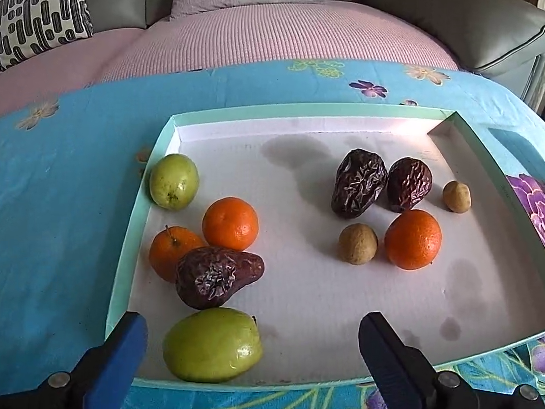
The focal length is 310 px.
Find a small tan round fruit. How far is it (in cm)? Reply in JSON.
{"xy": [358, 242], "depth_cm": 18.0}
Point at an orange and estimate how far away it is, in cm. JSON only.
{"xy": [414, 235], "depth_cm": 16.6}
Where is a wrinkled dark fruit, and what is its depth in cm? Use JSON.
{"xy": [211, 274], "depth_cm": 15.7}
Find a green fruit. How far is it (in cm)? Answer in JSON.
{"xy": [214, 345], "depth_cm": 13.7}
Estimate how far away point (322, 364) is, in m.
0.159
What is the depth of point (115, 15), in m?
0.757
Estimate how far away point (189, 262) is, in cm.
15.8
